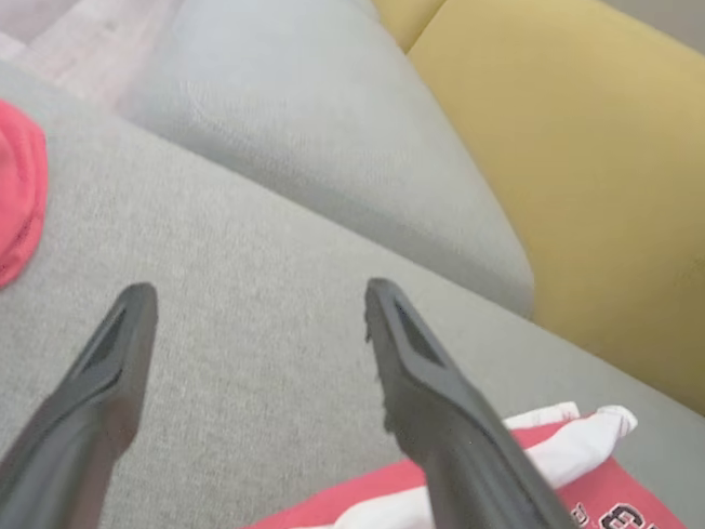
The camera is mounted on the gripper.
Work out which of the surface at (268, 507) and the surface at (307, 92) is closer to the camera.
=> the surface at (268, 507)
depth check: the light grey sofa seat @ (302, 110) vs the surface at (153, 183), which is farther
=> the light grey sofa seat @ (302, 110)
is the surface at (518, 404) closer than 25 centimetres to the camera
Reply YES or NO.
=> NO
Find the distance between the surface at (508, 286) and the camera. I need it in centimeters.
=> 72.4 centimetres
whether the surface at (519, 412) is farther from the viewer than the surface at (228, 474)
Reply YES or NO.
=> YES
